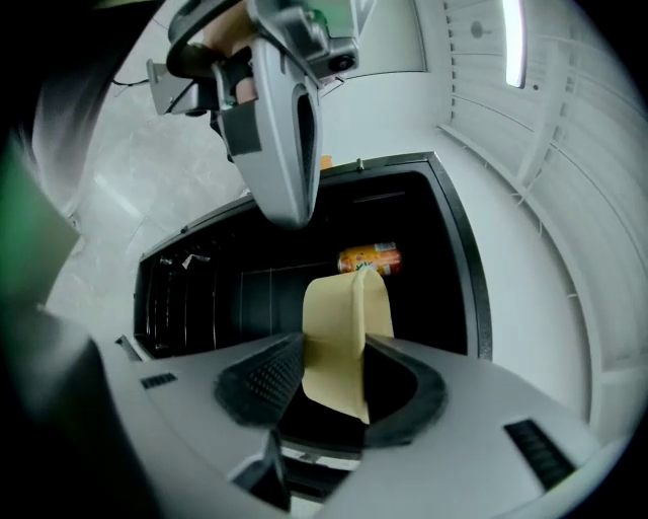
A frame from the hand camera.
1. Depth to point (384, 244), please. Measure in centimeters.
26.1cm
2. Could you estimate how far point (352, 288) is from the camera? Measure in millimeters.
104mm
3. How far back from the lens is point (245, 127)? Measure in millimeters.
51mm
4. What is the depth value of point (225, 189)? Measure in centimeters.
100.7cm
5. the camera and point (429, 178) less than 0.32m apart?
yep
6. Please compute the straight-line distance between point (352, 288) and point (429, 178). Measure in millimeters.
164mm
